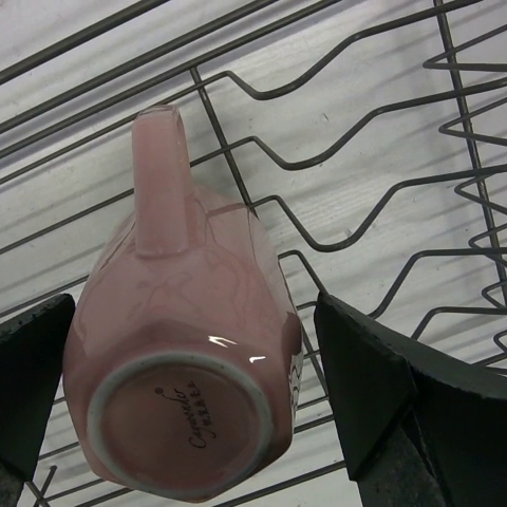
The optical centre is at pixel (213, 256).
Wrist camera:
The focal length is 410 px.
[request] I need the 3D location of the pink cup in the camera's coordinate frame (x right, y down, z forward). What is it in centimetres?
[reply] [-0.7, 2.4, 10.0]
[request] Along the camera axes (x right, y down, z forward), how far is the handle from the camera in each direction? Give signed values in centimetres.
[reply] [-1.4, -0.9, 12.2]
